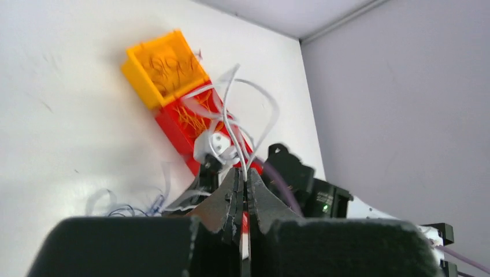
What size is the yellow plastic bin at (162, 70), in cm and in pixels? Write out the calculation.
Actual size ~ 12.1 cm
Opposite edges: (146, 42), (179, 97)
Size in the image = sqrt((179 - 146)**2 + (97 - 42)**2) = 64 px
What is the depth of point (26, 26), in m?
0.426
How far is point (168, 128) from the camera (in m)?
0.534
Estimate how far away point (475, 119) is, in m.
0.659
